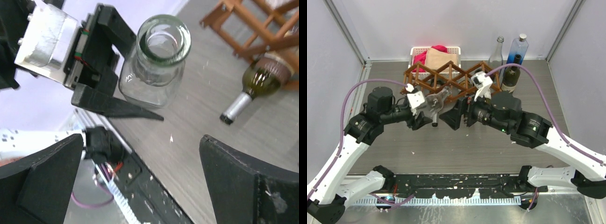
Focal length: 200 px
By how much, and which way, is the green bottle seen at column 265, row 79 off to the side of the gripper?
9.4 in right.

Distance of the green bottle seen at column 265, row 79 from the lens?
15.1 in.

